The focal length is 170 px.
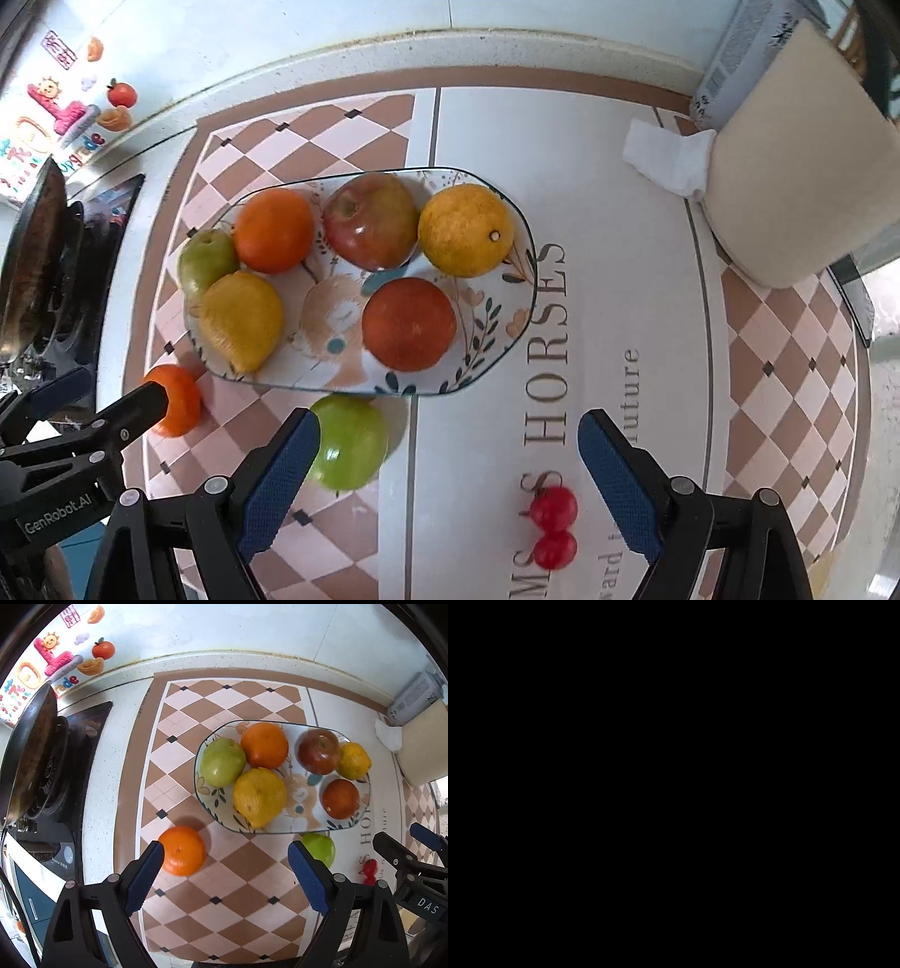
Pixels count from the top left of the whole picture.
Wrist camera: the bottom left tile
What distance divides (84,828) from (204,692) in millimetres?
340

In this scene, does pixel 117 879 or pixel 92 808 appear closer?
pixel 117 879

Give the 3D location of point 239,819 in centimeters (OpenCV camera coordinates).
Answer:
(1.9, 3.2, 21.6)

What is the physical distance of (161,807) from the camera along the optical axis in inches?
9.39

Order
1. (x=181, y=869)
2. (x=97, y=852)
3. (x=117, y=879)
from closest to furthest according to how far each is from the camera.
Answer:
1. (x=117, y=879)
2. (x=181, y=869)
3. (x=97, y=852)

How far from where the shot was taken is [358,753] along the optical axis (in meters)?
0.184

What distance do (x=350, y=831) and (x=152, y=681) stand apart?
1.579ft

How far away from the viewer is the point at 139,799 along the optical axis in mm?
241

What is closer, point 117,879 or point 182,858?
point 117,879

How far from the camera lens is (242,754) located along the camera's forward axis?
19.5 cm

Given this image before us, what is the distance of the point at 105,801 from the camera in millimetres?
242

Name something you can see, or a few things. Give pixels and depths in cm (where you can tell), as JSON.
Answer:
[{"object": "floral plate", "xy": [303, 800], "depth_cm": 22.8}, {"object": "red apple", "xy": [317, 751], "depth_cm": 18.9}, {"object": "lemon", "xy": [258, 796], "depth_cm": 16.9}, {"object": "reddish tangerine", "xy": [340, 798], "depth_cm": 17.9}, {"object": "green apple", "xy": [222, 761], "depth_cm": 18.5}, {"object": "dark pan", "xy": [30, 749]}]

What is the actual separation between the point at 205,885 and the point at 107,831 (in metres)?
0.181

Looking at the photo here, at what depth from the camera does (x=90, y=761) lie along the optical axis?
0.256 metres

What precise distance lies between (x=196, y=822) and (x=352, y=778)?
0.780 ft

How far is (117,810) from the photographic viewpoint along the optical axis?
238 millimetres

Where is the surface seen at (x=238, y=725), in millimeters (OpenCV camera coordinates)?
(19, -100, 235)

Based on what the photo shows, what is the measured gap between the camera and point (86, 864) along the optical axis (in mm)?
219
